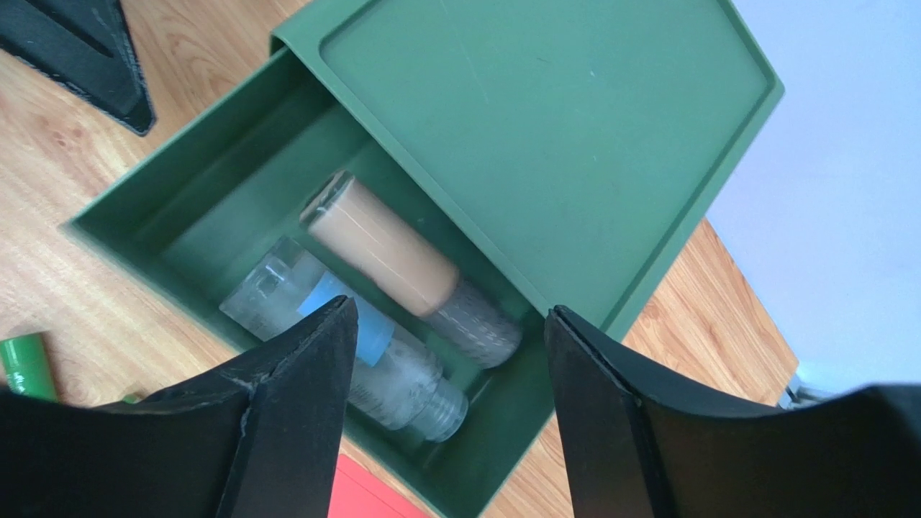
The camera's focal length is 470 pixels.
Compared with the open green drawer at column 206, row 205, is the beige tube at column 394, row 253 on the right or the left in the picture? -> right
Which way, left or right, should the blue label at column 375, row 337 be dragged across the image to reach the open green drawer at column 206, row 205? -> left
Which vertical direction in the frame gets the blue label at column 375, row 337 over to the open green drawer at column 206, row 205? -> up
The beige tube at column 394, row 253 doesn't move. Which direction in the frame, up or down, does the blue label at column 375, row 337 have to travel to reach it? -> up
